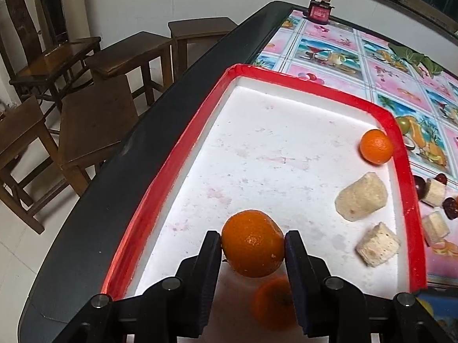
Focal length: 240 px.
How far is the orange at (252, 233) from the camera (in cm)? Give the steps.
True span: about 3.4 cm
Edges: (252, 210), (252, 277)
Span in pixels = 277 - 210 = 67 px
Distance = focal length * true span / span in pixels = 240 * 3.4 / 67 = 12.2 cm
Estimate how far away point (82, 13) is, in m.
1.104
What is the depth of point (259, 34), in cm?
41.2
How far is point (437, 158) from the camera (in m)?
0.271
